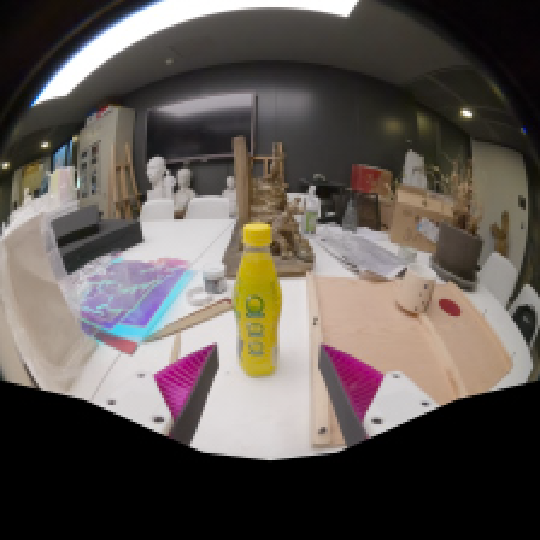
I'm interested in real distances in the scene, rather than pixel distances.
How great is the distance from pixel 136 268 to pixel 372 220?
2.192 meters

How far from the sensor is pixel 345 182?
2.364 meters

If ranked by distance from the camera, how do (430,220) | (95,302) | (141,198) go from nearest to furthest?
(95,302)
(430,220)
(141,198)

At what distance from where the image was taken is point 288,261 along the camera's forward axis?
0.594 metres

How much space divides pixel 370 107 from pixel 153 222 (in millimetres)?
2821

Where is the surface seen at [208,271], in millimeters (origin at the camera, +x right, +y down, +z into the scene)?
(-147, 4, 486)

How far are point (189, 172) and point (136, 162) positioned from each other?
101.7cm

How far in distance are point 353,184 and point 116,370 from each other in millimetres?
2472

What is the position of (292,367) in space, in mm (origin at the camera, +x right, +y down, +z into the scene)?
(37, 161, 318)

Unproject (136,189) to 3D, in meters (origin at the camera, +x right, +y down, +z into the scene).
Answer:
(-1.824, -1.089, 2.283)

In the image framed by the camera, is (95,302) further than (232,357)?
Yes

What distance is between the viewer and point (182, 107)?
1887 millimetres

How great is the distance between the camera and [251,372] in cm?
29.1

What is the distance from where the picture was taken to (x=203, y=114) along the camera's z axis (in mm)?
1958

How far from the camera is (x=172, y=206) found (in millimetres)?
1650

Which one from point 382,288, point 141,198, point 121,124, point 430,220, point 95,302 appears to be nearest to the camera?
point 95,302

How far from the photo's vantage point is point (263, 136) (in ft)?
7.139

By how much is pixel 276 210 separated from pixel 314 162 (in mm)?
2009

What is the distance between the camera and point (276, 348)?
28.9cm

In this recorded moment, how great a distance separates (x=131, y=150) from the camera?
2.156m

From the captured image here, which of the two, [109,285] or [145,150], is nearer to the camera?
[109,285]

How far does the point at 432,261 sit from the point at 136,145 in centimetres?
347.8

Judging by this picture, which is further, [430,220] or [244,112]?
[244,112]
